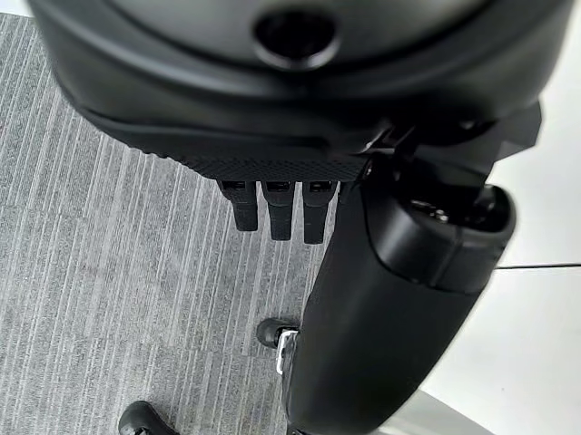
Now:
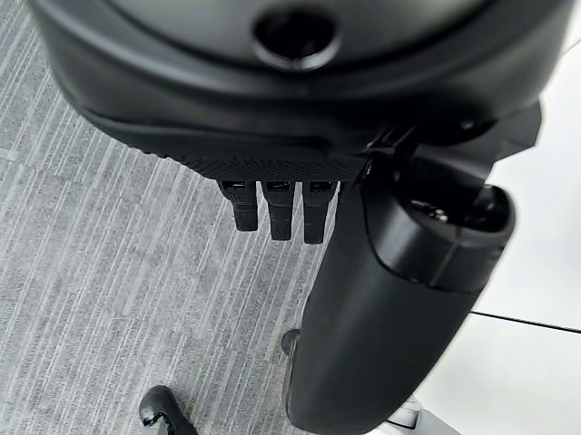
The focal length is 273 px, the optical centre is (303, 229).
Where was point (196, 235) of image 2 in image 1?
[149, 241]
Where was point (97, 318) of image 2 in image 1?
[58, 344]
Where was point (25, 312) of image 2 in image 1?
out of view
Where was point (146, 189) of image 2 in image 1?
[87, 201]
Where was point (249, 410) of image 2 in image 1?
[234, 407]
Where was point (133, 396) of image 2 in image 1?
[112, 417]
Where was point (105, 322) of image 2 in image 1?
[67, 346]
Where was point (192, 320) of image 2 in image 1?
[159, 329]
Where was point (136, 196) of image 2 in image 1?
[77, 210]
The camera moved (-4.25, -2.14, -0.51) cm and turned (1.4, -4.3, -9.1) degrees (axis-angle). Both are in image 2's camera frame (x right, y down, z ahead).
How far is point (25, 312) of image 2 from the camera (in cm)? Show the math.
Match in image 1: out of view, so can't triangulate
Estimated depth ≈ 55.4 cm
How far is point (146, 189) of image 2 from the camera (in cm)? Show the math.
Match in image 1: (87, 201)
Lens distortion: small
Without the rotation = (87, 201) rotated by (-1.4, 4.3, 9.1) degrees = (125, 179)
Parallax in x = 125 − 146 = -21 px
Pixels from centre = 125 − 303 = -178 px
Depth = (focal length × move right − pixels from centre × move ahead) ÷ parallax = (273 × (-4.25) − (-178) × (-0.51)) ÷ (-21) = (-1160.25 − 90.78) ÷ (-21) = -1251.03 ÷ (-21) = 59.6 cm
